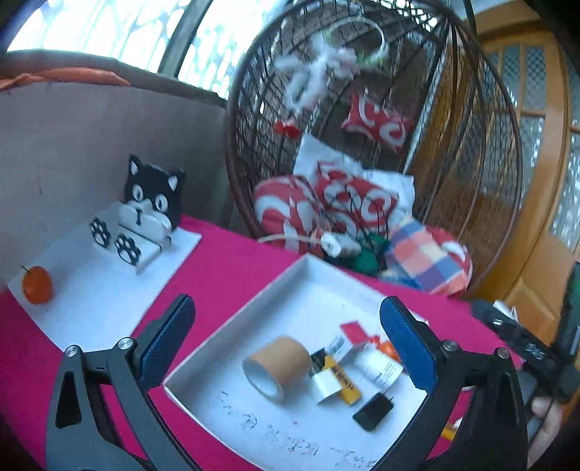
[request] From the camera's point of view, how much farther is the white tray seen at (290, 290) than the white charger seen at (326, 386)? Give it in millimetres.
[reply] approximately 158 mm
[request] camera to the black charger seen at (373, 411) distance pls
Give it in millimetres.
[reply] approximately 169 mm
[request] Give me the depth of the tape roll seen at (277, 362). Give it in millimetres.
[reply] approximately 174 mm
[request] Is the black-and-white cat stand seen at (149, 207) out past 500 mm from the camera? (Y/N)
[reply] N
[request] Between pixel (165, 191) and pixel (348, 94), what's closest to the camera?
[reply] pixel (165, 191)
